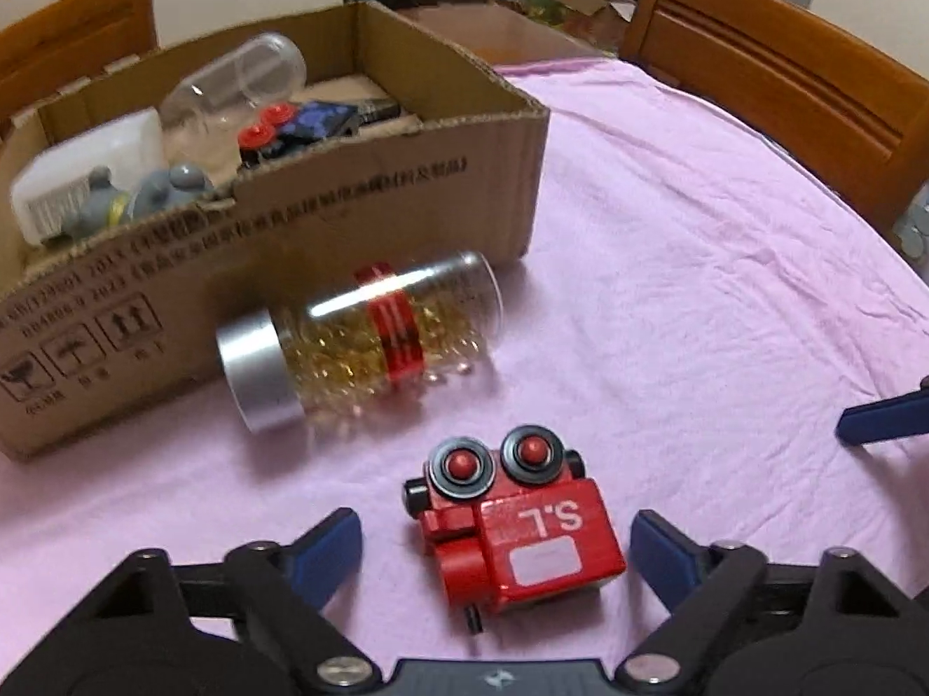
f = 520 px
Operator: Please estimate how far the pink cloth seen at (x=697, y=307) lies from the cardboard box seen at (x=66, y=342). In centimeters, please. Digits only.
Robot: 25.4
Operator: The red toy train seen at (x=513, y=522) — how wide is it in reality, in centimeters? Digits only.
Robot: 4.8
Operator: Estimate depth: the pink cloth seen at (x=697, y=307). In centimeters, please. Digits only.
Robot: 22.6
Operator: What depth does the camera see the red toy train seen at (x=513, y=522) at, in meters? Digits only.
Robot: 0.133
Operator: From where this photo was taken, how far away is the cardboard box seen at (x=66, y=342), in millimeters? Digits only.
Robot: 126
